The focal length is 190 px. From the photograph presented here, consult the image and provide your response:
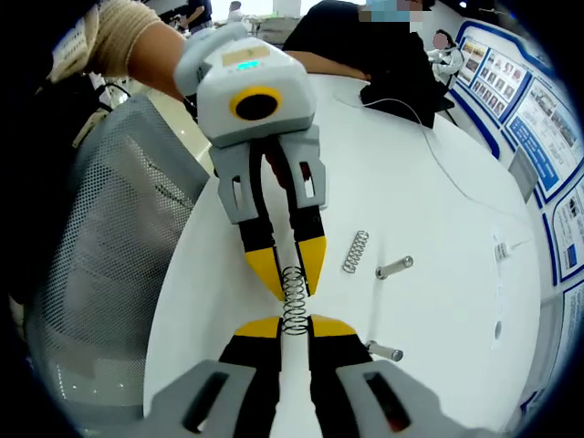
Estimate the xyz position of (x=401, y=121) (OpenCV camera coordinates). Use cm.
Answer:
(26.3, -25.6, 37.7)

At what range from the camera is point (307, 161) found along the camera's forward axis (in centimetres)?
13.3

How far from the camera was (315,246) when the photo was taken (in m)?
0.135

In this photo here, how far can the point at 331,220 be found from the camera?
23.8 cm

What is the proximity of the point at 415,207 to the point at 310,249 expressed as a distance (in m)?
0.225

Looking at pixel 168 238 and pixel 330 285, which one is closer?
pixel 330 285

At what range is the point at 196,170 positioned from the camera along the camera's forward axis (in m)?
0.234

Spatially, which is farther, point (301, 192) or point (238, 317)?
point (238, 317)

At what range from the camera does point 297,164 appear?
0.434ft

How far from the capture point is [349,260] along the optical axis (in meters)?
0.217

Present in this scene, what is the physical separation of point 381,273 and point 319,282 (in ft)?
0.245

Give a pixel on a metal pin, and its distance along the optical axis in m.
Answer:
(394, 266), 0.179 m

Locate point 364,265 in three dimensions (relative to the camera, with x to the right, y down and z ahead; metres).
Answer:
(0.083, 0.049, 0.217)

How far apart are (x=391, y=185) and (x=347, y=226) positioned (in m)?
0.117

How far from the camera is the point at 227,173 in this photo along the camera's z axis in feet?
0.429

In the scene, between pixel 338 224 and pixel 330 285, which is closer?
pixel 330 285

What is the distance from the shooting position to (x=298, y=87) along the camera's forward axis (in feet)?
0.261

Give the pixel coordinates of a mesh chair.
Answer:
[101,229]

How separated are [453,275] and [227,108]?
0.344 metres
